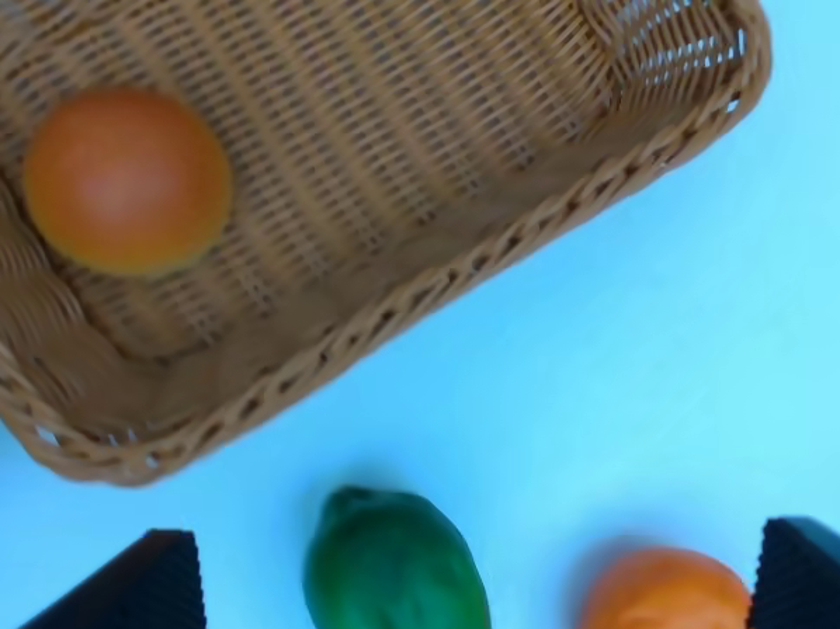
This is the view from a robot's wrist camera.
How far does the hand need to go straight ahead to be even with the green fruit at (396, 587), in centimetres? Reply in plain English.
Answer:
Ignoring sideways offset, the green fruit at (396, 587) is ahead of the fingertips along the approach axis by 12.2 cm.
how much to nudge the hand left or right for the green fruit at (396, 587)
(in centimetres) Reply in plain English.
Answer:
Taken left-right from the claw, the green fruit at (396, 587) is located 2.2 cm left.
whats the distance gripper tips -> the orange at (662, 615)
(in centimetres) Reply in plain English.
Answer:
From the fingertips, the distance to the orange at (662, 615) comes to 20.1 cm.
